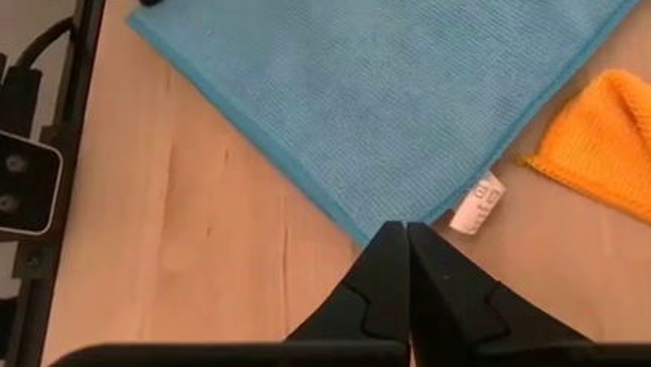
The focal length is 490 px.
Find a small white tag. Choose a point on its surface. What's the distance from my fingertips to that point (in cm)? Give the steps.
Where the fingertips would meet: at (412, 241), depth ≈ 10.9 cm
Small white tag: at (474, 209), depth ≈ 18.7 cm
Ahead = object depth - fingertip depth = 18.7 - 10.9 = 7.8 cm
Right of the fingertips ≈ 3.2 cm
Down from the fingertips ≈ 0.1 cm
Distance = sqrt(ahead^2 + right^2 + down^2) = sqrt(7.8^2 + 3.2^2 + 0.1^2) = 8.4 cm
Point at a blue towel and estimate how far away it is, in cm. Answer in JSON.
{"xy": [380, 15], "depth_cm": 23.3}
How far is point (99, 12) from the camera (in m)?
0.277
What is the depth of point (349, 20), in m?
0.236
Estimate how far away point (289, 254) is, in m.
0.209
